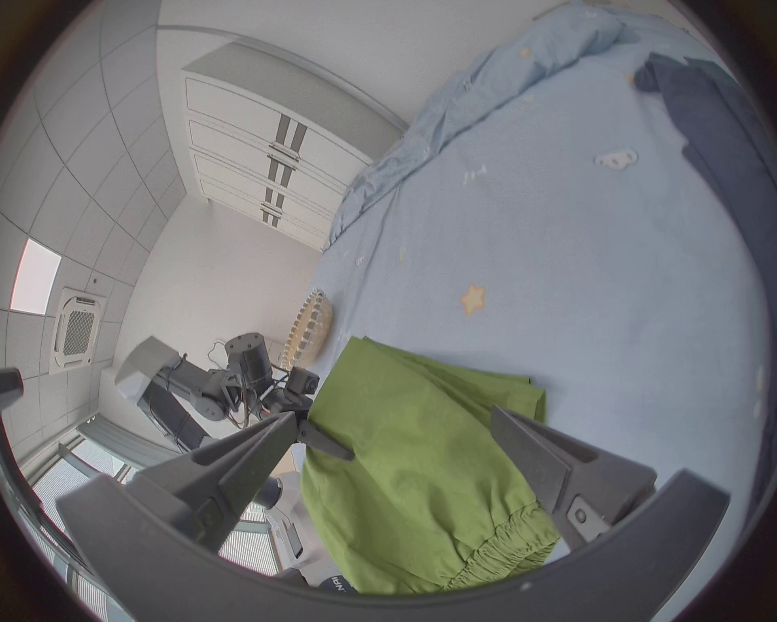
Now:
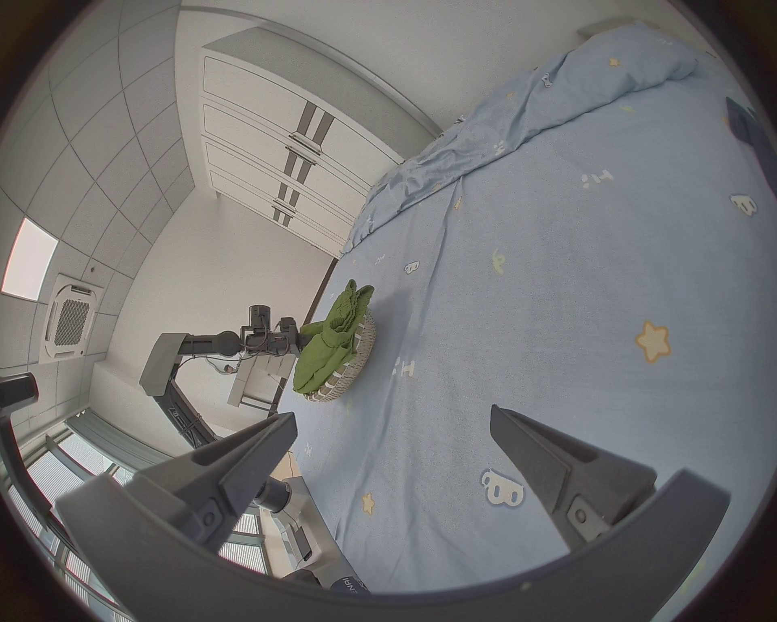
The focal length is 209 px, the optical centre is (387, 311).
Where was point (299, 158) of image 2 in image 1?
[280, 165]
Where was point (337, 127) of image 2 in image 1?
[311, 135]
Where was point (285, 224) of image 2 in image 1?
[274, 225]
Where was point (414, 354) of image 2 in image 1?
[350, 324]
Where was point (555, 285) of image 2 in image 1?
[424, 265]
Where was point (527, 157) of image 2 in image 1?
[441, 161]
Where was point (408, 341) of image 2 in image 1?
[348, 316]
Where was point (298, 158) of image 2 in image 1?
[279, 164]
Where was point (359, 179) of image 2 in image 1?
[335, 180]
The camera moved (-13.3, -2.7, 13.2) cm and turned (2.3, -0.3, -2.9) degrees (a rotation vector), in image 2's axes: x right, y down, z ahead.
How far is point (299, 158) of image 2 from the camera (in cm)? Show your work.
Match in image 1: (280, 165)
Lens distortion: too large to triangulate
Depth by eye ≈ 118.9 cm
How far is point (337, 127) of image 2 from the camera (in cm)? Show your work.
Match in image 1: (311, 135)
Lens distortion: too large to triangulate
Depth by eye ≈ 92.5 cm
